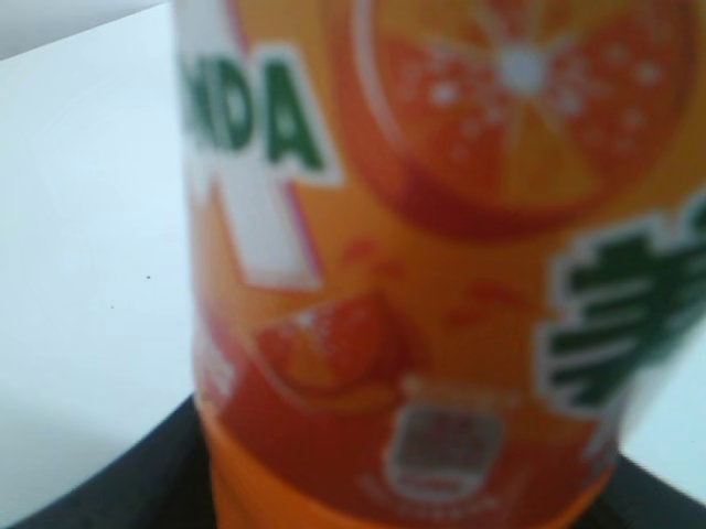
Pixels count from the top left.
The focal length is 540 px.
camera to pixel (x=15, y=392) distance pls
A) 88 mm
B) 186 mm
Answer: B) 186 mm
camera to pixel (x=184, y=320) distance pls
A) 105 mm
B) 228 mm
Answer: B) 228 mm
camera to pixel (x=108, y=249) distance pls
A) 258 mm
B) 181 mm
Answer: A) 258 mm
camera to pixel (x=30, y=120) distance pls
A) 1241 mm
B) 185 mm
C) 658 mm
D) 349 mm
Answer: D) 349 mm
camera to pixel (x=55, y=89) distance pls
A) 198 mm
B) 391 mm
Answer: B) 391 mm
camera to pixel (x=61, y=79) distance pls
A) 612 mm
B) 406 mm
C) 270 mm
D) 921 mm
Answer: B) 406 mm
